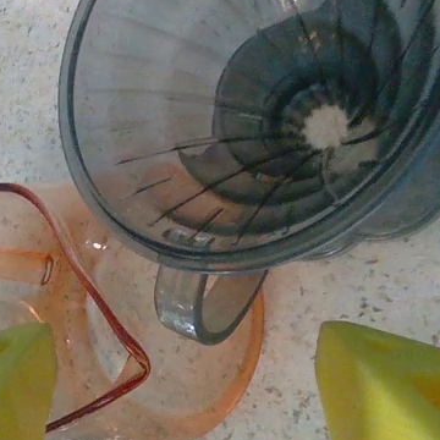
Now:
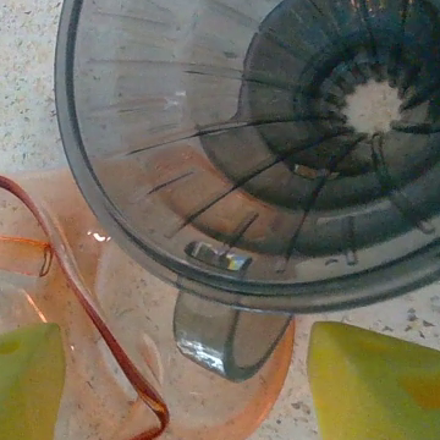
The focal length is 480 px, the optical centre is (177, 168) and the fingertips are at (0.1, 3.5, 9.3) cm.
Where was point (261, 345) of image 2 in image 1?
[230, 311]
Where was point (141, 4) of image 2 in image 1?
[128, 44]
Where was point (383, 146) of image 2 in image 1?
[331, 157]
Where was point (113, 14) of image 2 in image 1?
[105, 52]
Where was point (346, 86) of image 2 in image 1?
[304, 110]
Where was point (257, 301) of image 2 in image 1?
[219, 265]
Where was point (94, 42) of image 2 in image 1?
[90, 75]
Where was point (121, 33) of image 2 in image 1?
[113, 68]
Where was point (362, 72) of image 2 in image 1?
[316, 98]
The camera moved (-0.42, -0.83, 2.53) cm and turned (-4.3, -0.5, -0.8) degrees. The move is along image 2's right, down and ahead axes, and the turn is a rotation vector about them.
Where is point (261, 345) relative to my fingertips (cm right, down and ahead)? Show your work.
Match in image 1: (230, 311)
Lens distortion: small
Corrected for the turn = (230, 311) rotated by (4.3, 0.5, 0.8) degrees = (231, 273)
Disparity in y = 273 - 345 = -72 px
Pixels from centre = 273 - 168 = 105 px
Depth = (focal length · move down - pixels from centre · move ahead) / disparity = (480 · (-0.83) - 105 · 2.53) / (-72) = (-398.4 - 265.65) / (-72) = -664.05 / (-72) = 9.2 cm
Right of the camera = (x - centre x) · depth / focal length = (261 - 177) · 9.2 / 480 = 1.6 cm
Down from the camera = (y - centre y) · depth / focal length = (345 - 168) · 9.2 / 480 = 3.4 cm
Offset = (right, down, depth) - fingertips = (1.6, 3.4, 9.2) - (0.1, 3.5, 9.3) = (1.5, -0.1, -0.1) cm
Would closing now pinch that exact spot? yes
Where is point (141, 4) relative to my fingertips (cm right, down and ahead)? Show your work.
Match in image 1: (128, 44)
Lens distortion: small
Corrected for the turn = (128, 44) rotated by (4.3, 0.5, 0.8) degrees = (133, 4)
Disparity in x = 133 - 141 = -8 px, too small to triangulate
Depth ≈ 11.8 cm
Right of the camera = (x - centre x) · depth / focal length = (141 - 177) · 11.8 / 480 = -0.9 cm
Down from the camera = (y - centre y) · depth / focal length = (4 - 168) · 11.8 / 480 = -4.0 cm
Offset = (right, down, depth) - fingertips = (-0.9, -4.0, 11.8) - (0.1, 3.5, 9.3) = (-1.0, -7.5, 2.5) cm
Would closing now pinch that exact spot? no
